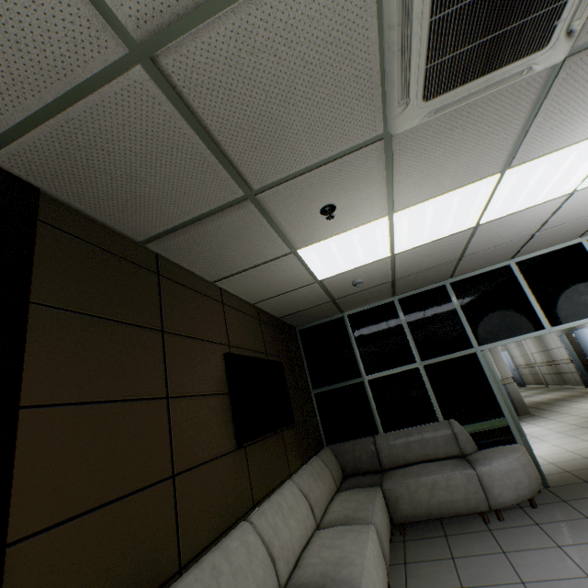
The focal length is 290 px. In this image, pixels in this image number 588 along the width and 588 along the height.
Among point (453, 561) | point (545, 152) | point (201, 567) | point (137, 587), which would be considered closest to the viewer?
point (137, 587)

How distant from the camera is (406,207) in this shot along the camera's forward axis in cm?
277

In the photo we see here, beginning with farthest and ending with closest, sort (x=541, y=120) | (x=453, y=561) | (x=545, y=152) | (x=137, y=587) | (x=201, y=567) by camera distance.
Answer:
(x=453, y=561)
(x=545, y=152)
(x=541, y=120)
(x=201, y=567)
(x=137, y=587)

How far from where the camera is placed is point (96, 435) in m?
1.55

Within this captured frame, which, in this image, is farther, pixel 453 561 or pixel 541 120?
pixel 453 561

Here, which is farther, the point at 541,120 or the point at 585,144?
the point at 585,144

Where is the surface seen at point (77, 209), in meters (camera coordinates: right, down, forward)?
(-1.38, -0.54, 1.87)

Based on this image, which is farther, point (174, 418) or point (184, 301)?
point (184, 301)

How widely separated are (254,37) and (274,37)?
0.09 m

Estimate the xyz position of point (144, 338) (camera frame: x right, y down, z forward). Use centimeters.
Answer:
(-106, 32, 209)

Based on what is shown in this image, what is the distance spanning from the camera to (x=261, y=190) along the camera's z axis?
2119mm

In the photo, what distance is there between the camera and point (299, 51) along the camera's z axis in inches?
52.6

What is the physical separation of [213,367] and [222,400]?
317mm

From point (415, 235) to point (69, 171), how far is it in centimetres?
313

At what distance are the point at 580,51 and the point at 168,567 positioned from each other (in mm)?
3769

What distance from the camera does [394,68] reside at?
4.82 feet

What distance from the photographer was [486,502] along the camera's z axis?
3637 mm

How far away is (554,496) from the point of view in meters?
3.85

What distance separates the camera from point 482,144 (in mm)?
2191

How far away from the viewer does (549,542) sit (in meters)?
2.98

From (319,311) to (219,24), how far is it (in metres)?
4.40

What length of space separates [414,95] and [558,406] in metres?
11.6

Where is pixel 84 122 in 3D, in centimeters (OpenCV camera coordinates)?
(-100, -82, 140)
